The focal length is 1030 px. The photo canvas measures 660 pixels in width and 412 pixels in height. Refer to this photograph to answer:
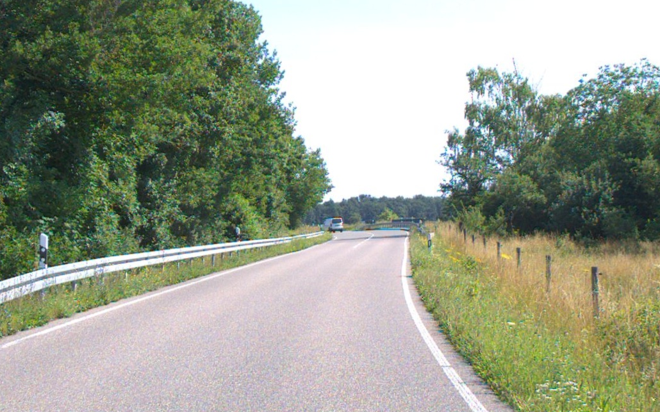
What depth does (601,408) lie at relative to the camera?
25.2 feet

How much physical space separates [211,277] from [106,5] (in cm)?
878

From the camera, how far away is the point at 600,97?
78.9 m

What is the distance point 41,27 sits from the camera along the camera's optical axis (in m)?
20.8

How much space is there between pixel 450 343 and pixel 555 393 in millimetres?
4756

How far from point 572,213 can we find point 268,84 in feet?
89.6

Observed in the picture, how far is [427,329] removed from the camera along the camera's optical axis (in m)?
15.2

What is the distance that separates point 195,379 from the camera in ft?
32.5

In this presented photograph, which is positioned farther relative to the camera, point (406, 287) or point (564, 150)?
point (564, 150)

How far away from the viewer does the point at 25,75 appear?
2064 cm

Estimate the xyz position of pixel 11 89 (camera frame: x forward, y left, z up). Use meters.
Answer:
(20.64, 6.45, 2.27)

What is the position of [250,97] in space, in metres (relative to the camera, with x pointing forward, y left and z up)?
(44.07, 3.38, 4.42)

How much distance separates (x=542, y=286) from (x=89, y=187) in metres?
11.6

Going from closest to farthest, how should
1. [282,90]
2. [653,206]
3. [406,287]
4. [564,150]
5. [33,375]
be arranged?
[33,375], [406,287], [282,90], [653,206], [564,150]

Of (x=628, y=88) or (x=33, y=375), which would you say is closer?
(x=33, y=375)

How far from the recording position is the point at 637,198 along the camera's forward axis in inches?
2753

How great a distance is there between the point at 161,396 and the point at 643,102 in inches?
2877

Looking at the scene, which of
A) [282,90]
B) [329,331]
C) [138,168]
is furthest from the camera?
[282,90]

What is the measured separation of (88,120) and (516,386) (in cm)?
1980

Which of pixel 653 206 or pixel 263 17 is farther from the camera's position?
pixel 653 206

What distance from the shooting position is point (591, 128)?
80361 millimetres

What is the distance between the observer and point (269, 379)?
32.8 feet

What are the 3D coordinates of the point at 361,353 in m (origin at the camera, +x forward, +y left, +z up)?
(12.16, -0.36, -1.65)
